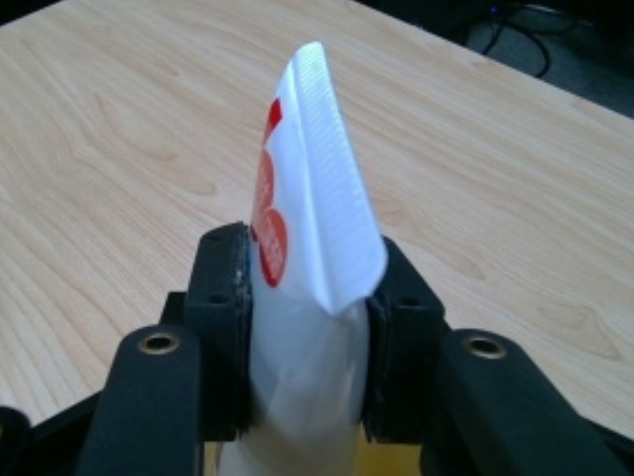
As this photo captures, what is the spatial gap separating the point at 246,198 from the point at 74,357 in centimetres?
12.9

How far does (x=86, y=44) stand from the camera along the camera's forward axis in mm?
391

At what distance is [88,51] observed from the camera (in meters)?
0.384

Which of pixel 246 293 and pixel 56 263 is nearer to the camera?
pixel 246 293

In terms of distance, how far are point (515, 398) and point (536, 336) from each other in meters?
0.200

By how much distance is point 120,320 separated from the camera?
238mm

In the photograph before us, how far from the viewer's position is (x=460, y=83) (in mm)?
373

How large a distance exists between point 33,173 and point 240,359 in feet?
0.925

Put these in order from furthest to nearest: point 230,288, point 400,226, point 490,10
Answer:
point 490,10 > point 400,226 > point 230,288

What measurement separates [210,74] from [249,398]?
33.3 centimetres

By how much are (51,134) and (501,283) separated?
294mm

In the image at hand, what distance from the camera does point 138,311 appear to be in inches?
9.51

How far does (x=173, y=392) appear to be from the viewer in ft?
0.198

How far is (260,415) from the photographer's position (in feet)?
0.260

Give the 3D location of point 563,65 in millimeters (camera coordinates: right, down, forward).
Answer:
(699, -493, 1541)

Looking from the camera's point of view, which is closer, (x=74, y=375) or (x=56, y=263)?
(x=74, y=375)

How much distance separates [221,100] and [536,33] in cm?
157.7

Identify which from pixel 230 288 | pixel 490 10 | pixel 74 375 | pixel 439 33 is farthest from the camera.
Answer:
pixel 490 10

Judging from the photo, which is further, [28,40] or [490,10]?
[490,10]

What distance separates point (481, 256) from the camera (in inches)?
10.87

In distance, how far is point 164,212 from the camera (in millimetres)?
283

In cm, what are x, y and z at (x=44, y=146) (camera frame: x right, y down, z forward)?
(-18.1, -6.2, 31.4)

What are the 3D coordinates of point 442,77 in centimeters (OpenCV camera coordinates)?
(8.9, -11.6, 37.7)
